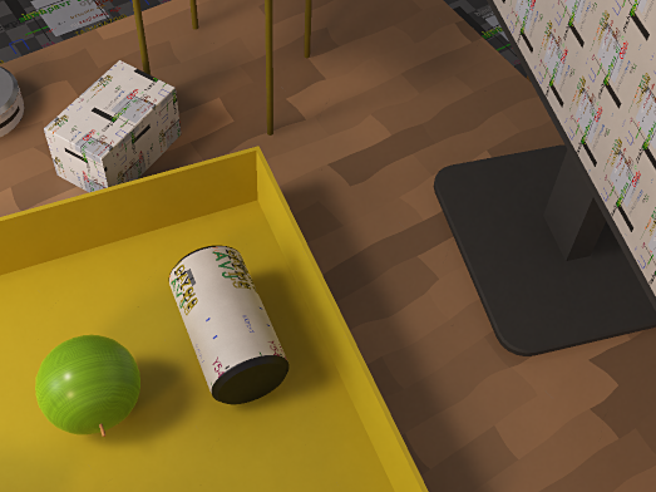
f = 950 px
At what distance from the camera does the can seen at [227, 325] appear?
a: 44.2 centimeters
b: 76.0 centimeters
b
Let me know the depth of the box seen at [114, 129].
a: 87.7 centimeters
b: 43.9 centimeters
a
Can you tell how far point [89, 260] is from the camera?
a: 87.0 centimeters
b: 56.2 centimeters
a
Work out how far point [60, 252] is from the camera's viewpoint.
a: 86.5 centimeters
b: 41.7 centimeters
a
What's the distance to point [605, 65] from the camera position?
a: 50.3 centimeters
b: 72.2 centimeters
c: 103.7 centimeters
b
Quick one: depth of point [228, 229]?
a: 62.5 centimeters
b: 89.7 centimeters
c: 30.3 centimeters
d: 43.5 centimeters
b
